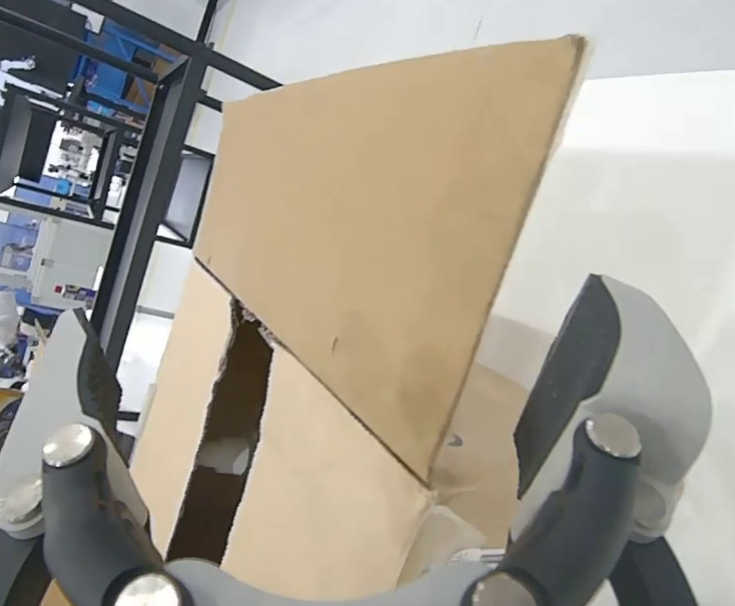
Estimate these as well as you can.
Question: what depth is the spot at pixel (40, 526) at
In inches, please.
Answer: 3.0

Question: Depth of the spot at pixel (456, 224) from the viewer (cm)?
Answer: 12.9

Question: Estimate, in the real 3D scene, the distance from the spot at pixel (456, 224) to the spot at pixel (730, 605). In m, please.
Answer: 0.197

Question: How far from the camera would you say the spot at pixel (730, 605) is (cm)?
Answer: 19.5

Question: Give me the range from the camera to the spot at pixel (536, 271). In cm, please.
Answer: 29.8

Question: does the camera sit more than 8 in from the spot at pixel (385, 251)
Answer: No

